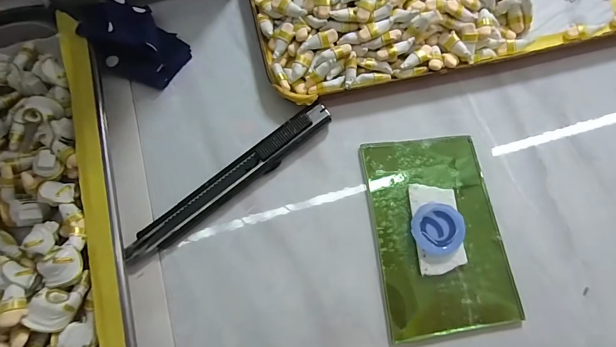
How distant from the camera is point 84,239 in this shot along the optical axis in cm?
17.8

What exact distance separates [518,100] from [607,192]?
71mm

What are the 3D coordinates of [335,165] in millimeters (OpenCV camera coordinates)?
(16, -4, 198)

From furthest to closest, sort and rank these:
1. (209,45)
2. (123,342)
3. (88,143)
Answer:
(209,45) → (88,143) → (123,342)

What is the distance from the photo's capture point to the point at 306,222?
19.1cm

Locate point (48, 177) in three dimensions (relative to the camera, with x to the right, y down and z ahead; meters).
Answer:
(-0.138, 0.002, 0.189)

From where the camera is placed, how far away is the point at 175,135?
206mm

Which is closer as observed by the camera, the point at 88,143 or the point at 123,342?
the point at 123,342

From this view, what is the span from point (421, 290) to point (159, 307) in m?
0.14

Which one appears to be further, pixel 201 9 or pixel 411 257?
pixel 201 9

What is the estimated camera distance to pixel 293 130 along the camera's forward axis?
192mm

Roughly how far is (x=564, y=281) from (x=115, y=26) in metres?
0.28

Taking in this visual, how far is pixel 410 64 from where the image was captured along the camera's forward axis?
7.58 inches

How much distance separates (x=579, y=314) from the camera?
0.17 m

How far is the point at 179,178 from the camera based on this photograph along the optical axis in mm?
199

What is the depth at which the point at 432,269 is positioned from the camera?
176mm

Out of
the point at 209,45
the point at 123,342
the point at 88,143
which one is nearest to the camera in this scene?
the point at 123,342

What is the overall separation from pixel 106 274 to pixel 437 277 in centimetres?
16.5

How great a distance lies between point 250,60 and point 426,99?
0.366ft

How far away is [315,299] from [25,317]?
0.13 metres

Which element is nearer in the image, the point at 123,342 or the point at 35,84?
the point at 123,342

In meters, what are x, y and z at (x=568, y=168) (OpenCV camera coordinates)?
(0.150, -0.003, 0.190)

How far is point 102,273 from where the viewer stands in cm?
17.1
